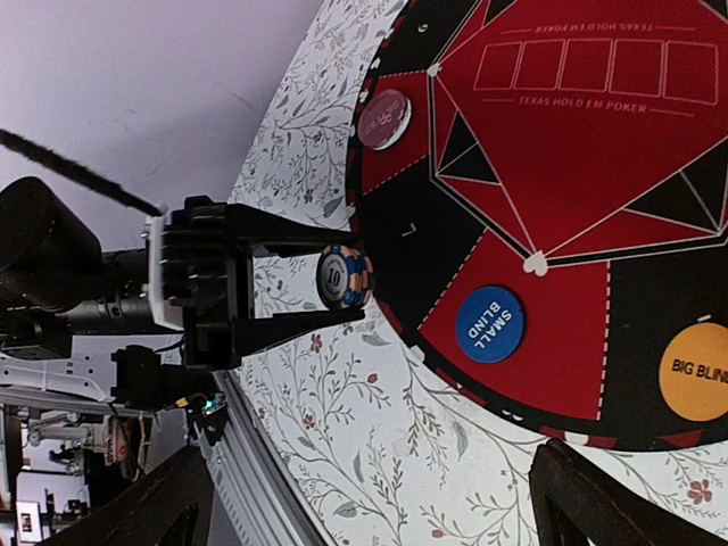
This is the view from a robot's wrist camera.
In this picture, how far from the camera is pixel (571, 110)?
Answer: I'd say 21.4 cm.
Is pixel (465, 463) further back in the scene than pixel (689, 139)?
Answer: Yes.
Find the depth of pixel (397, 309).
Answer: About 29.5 cm.
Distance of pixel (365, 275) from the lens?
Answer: Roughly 22.3 cm from the viewpoint.
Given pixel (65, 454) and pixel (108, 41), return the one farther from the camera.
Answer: Pixel (65, 454) is the farther one.
